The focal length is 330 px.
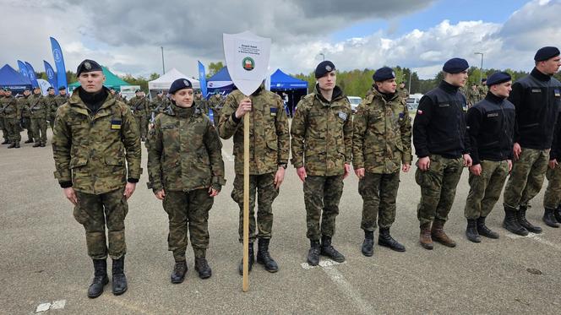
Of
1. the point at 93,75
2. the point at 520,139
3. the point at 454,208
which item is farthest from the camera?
the point at 454,208

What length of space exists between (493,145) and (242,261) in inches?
132

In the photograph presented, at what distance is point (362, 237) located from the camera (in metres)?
4.23

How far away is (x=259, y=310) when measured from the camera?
8.99 ft

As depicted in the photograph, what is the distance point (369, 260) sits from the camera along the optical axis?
143 inches

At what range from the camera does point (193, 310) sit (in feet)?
9.01

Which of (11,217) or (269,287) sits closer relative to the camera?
(269,287)

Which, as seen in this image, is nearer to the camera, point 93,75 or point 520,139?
point 93,75

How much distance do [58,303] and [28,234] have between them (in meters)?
2.04

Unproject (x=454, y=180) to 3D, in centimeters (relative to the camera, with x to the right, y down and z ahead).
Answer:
(211, 28, 394)

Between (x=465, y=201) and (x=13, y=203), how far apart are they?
25.6 feet

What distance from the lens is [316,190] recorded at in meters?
3.54

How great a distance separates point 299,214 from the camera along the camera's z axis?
5.07m

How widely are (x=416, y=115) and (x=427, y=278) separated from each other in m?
1.85

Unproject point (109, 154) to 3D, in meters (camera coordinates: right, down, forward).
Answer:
(-1.55, -0.02, 2.96)

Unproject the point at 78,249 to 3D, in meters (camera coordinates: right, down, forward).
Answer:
(-2.40, 1.09, 3.87)

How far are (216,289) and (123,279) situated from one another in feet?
2.97

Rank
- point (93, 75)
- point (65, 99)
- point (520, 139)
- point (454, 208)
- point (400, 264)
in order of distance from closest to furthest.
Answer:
point (93, 75)
point (400, 264)
point (520, 139)
point (454, 208)
point (65, 99)

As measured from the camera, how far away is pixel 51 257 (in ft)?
12.0

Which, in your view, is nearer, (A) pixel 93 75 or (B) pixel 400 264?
(A) pixel 93 75

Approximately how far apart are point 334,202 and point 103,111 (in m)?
2.47

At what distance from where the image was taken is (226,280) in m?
3.21

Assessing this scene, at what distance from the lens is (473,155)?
4.06 meters
